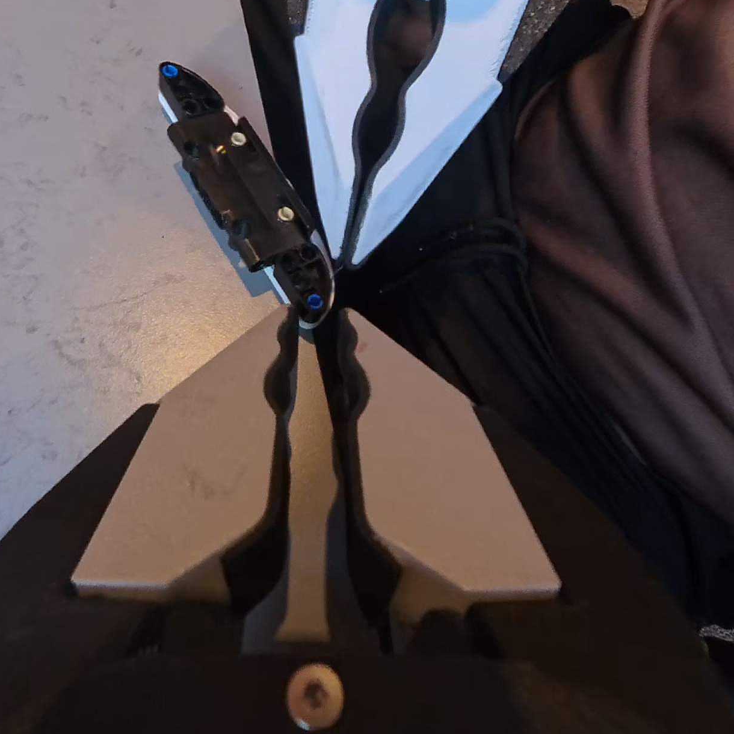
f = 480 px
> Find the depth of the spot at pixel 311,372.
6.2 inches
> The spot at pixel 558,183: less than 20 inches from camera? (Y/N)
Y
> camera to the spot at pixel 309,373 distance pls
6.2 inches
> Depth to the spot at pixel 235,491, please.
3.0 inches
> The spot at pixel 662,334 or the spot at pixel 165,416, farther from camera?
the spot at pixel 662,334
